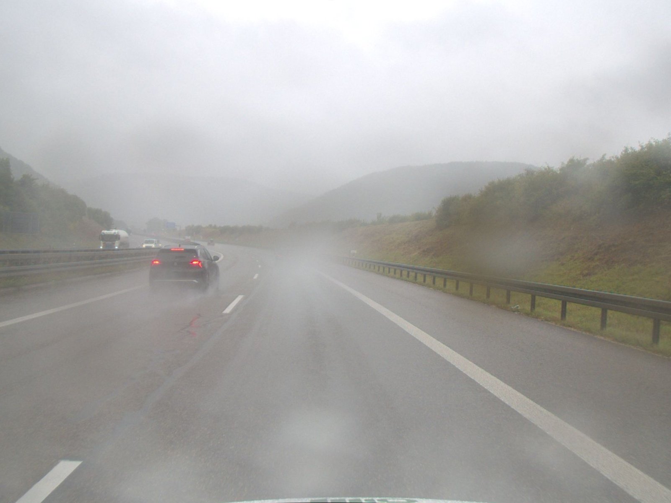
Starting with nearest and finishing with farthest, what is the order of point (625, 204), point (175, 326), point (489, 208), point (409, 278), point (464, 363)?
point (464, 363), point (175, 326), point (625, 204), point (409, 278), point (489, 208)

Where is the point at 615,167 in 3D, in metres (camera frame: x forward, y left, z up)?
(28.02, -11.53, 3.32)

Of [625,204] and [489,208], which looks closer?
[625,204]

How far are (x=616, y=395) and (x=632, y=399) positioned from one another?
259 mm

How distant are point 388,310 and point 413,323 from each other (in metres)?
2.95

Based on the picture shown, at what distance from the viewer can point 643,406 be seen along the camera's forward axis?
679 cm

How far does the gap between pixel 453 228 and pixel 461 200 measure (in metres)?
3.32

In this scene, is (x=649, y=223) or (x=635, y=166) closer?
(x=649, y=223)

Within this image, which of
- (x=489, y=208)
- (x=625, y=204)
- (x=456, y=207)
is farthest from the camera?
(x=456, y=207)

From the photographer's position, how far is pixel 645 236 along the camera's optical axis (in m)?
24.7

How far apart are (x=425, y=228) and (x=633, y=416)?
6305cm

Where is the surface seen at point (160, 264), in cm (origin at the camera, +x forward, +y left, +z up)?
(1983, 512, -37)

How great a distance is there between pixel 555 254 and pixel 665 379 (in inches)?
858

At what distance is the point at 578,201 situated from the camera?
1364 inches

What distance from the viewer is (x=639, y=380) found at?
8.12m

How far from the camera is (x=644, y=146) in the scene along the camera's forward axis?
29199 mm

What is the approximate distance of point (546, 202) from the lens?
129ft

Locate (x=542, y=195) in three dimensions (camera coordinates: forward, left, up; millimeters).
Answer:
(39144, -11916, 3075)

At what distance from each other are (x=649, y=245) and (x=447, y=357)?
15.8 meters

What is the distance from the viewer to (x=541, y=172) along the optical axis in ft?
130

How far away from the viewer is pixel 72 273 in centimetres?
3035

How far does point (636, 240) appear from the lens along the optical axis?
24.0m

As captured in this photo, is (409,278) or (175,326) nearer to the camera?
(175,326)
